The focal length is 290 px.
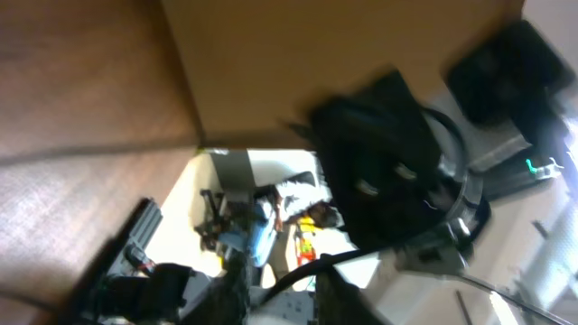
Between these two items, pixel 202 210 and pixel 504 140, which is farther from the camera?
pixel 202 210

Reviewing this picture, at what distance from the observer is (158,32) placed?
68.4 cm

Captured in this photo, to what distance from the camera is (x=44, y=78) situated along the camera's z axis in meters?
0.408

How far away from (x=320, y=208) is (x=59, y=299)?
2.368m

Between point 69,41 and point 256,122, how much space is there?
0.488 meters

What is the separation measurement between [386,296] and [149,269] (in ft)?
1.427

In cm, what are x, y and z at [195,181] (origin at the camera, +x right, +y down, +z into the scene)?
(-85.0, 16.2, 265.5)

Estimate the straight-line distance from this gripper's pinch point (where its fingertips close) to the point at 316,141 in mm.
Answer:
49

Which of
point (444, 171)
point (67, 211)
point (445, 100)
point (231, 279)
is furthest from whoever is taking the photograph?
point (67, 211)

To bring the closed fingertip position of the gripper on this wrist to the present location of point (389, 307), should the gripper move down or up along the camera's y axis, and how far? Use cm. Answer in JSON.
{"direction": "down", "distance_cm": 14.3}

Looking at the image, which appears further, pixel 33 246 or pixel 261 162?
pixel 261 162

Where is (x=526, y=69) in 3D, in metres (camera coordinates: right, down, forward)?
(0.115, -0.046, 0.141)

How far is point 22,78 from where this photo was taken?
0.379 m

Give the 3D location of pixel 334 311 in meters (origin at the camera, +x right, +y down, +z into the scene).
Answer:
(0.011, 0.035, 0.069)

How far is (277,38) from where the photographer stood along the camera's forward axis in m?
0.720

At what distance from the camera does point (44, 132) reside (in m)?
0.405

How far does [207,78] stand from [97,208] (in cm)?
45.6

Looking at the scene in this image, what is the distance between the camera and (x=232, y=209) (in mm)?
3011

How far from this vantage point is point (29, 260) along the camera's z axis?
380mm

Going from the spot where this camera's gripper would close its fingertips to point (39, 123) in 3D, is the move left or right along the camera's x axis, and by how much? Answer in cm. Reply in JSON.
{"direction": "left", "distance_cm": 34.2}

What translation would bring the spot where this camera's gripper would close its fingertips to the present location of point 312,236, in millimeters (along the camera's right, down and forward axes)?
(237, 704, 2871)

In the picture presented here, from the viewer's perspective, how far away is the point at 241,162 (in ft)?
9.778

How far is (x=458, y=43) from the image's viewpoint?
64.5 centimetres

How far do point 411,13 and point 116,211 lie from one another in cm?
72.4

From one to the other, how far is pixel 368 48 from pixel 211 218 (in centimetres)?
256.7

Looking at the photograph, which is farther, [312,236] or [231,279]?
[312,236]

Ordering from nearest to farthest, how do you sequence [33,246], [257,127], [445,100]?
[445,100] < [33,246] < [257,127]
